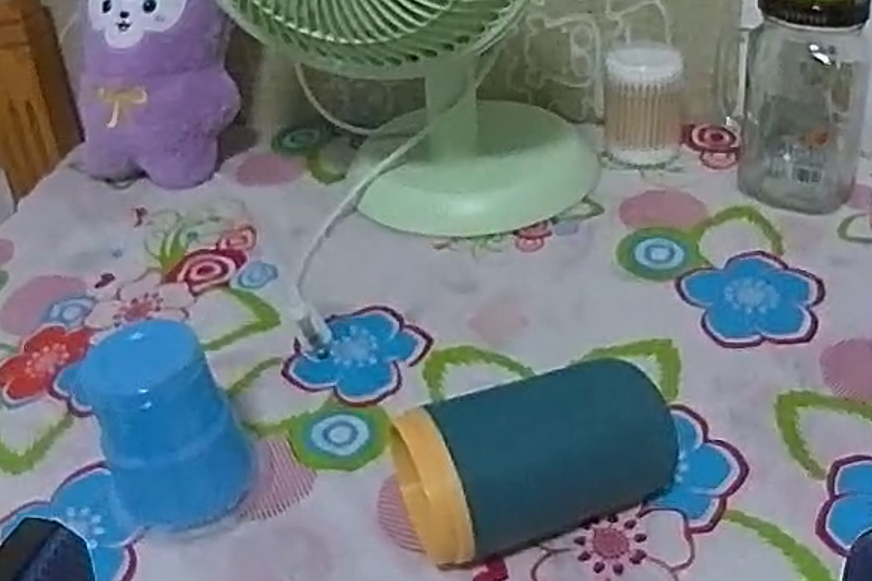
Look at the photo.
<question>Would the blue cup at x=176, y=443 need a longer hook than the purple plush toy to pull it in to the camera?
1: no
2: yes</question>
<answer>1</answer>
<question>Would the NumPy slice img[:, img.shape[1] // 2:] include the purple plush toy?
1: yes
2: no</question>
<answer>2</answer>
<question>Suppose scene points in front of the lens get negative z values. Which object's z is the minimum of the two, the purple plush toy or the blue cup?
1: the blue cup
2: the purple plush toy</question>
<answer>2</answer>
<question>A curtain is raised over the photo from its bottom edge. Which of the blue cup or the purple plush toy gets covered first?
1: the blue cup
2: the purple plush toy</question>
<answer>1</answer>
